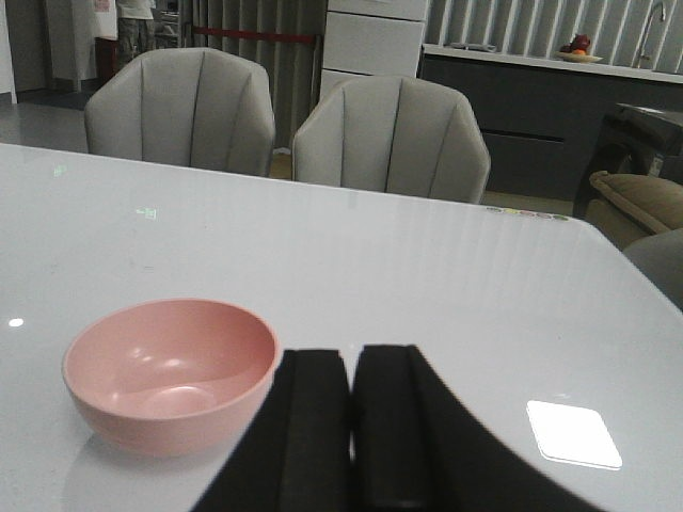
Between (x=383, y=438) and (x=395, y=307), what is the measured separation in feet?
1.523

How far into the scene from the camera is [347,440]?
96 mm

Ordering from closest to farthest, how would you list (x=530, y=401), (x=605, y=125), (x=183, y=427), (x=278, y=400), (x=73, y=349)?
(x=278, y=400) < (x=183, y=427) < (x=73, y=349) < (x=530, y=401) < (x=605, y=125)

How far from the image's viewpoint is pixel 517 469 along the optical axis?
3.17 inches

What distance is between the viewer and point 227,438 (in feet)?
1.165

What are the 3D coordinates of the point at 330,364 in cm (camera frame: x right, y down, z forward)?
(-0.2, 2.7, 11.7)

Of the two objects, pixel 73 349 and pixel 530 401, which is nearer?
pixel 73 349

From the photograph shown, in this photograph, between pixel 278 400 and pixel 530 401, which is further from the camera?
pixel 530 401

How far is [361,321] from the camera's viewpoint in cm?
52.3

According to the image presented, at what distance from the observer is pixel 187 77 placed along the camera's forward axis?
140.2cm

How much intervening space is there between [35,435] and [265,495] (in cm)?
33.9

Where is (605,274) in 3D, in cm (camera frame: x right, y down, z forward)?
(35.2, 4.1, 69.8)

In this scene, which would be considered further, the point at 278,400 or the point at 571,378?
the point at 571,378

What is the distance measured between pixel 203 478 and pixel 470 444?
0.942 ft

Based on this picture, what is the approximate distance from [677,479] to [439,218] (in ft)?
1.678

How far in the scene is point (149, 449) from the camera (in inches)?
12.46

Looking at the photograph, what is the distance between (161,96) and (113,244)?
2.889 feet

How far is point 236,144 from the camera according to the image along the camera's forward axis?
1355 mm

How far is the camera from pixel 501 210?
0.902 metres

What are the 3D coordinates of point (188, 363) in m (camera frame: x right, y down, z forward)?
(-0.116, 0.092, 0.408)

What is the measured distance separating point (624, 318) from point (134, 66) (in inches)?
49.83

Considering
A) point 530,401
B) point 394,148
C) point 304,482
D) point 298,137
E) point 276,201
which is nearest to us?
point 304,482

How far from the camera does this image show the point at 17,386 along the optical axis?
38.6cm
